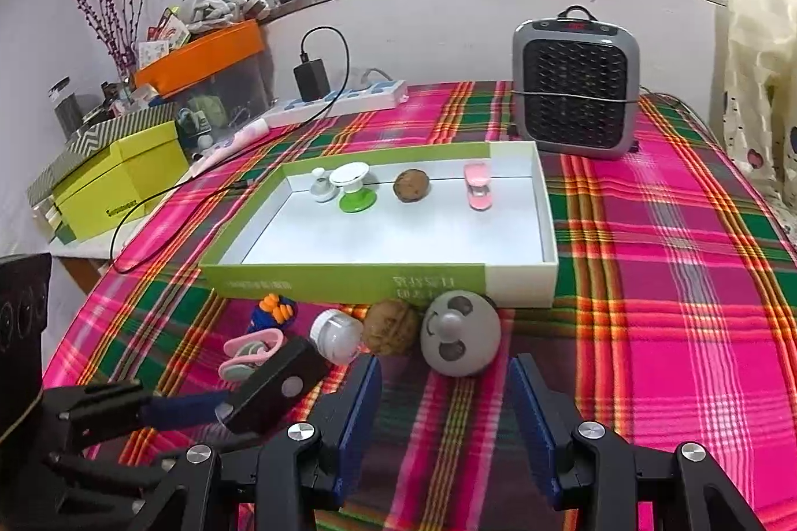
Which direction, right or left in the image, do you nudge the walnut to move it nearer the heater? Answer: right
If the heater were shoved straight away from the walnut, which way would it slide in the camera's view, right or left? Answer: right
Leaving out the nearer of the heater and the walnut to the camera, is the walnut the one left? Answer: no
